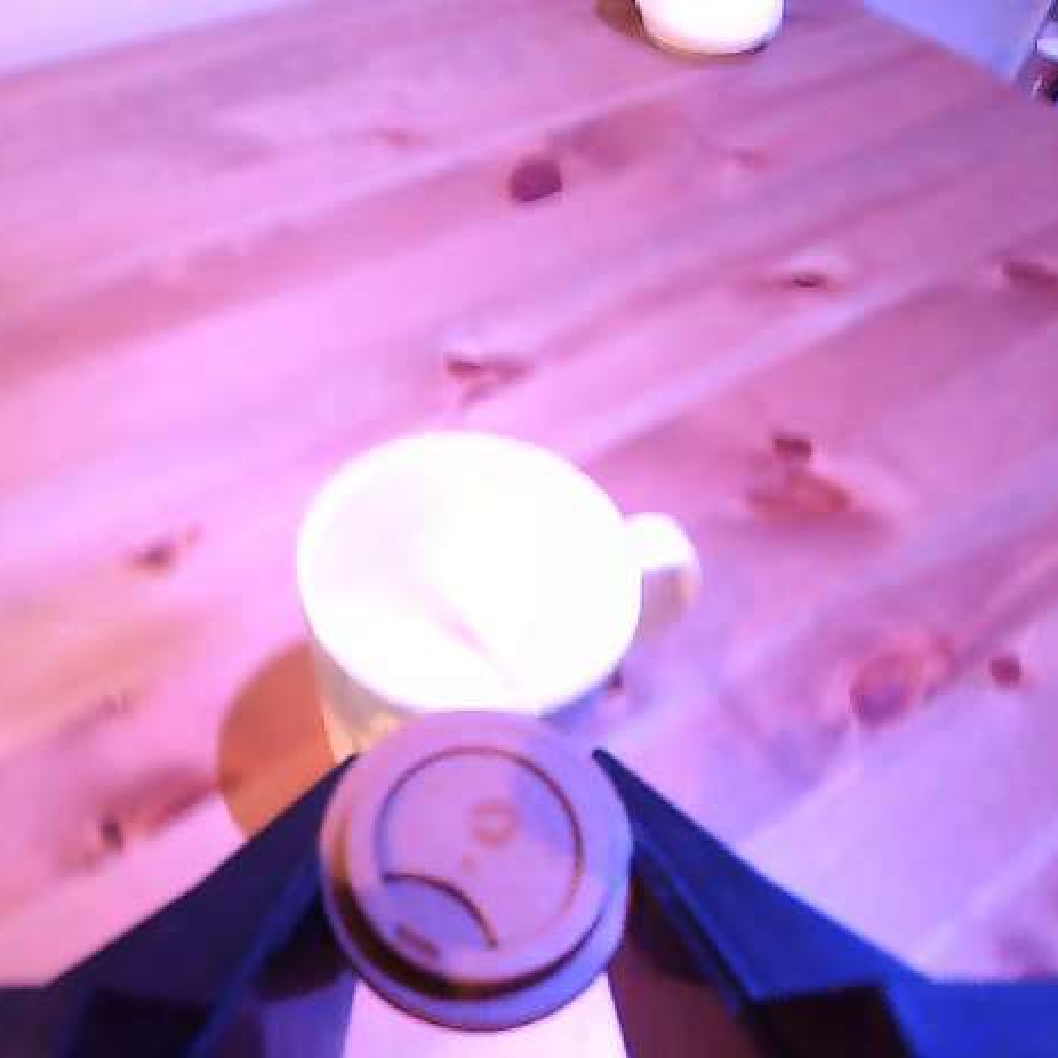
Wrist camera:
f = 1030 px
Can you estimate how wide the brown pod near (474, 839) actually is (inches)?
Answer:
About 1.1 inches.
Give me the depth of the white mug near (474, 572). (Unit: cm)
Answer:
Approximately 30.3 centimetres.
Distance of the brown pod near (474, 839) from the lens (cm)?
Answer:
Somewhere near 9.6 centimetres.
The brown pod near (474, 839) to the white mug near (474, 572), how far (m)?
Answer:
Somewhere around 0.208 metres.
